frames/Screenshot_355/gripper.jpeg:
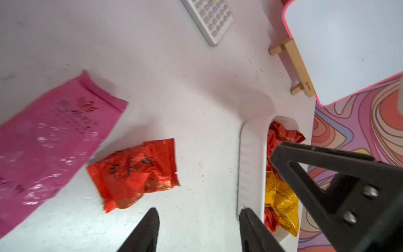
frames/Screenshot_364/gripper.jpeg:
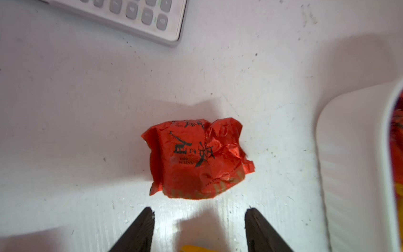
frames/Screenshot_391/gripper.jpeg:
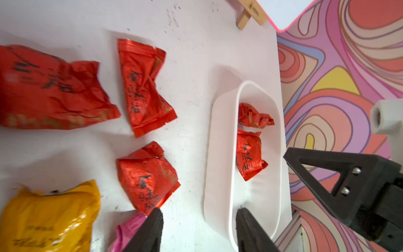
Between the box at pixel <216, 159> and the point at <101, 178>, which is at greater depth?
The box at pixel <216, 159>.
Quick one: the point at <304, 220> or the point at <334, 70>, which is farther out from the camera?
The point at <304, 220>.
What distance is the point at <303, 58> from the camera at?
Around 545 mm.
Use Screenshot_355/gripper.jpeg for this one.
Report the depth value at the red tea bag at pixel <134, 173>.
Around 165 mm.
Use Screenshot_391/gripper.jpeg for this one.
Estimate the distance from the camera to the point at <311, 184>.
Around 181 mm.
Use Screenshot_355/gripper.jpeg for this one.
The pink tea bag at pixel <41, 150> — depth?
Around 125 mm.
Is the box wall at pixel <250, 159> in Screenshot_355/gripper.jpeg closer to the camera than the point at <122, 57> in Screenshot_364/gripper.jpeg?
No.
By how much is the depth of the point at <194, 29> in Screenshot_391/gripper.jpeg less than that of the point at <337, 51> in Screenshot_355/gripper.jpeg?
121 mm.
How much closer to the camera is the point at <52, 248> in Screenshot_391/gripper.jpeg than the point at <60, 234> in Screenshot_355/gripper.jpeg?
46 mm.
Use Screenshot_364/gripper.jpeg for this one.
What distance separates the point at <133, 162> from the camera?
Around 136 mm.
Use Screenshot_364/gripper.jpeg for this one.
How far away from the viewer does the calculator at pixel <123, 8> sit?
Around 120 mm.
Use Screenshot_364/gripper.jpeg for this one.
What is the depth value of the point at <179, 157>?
Around 115 mm.
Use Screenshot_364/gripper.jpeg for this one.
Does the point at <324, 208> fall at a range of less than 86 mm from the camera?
No.
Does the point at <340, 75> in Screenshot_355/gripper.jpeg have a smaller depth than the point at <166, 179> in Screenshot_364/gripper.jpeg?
No.
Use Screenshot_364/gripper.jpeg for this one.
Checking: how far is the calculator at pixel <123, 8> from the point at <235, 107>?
Around 120 mm.
